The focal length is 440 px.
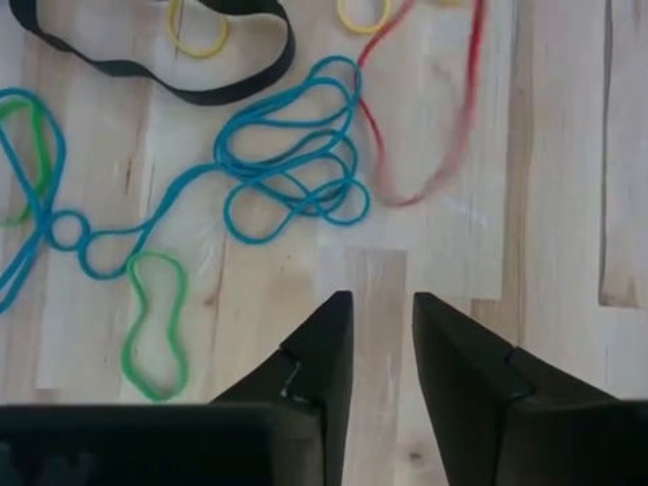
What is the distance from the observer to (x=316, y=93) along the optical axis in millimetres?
215

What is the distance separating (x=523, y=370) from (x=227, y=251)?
0.168 meters

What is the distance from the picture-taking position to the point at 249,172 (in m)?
0.215

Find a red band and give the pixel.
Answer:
(440,128)

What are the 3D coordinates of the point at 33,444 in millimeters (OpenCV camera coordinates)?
(-23, 16, 36)

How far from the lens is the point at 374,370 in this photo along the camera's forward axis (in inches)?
7.92

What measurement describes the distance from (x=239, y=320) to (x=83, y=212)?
0.097m

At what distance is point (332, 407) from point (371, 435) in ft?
0.473

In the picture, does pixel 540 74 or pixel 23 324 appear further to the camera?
pixel 23 324

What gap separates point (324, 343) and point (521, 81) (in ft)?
0.597

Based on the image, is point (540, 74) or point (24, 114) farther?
point (24, 114)

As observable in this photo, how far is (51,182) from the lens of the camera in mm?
228

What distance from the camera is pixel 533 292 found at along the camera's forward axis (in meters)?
0.194

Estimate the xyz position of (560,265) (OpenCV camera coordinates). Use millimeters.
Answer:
(108, 10, 193)

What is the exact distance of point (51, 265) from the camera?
226 millimetres

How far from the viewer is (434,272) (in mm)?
201

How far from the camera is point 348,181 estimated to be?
207 millimetres

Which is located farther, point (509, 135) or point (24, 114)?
point (24, 114)
